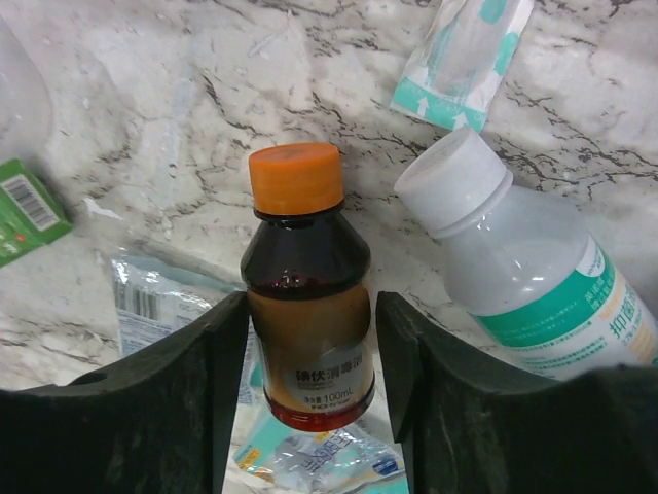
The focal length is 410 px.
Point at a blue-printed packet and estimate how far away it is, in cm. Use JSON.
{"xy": [453, 72], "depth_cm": 12.3}
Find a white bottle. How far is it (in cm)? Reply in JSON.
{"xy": [528, 272], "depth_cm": 10.8}
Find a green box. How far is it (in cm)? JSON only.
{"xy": [33, 221], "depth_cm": 16.1}
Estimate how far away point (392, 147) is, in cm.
14.2
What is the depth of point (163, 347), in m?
0.093
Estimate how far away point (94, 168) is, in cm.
16.6
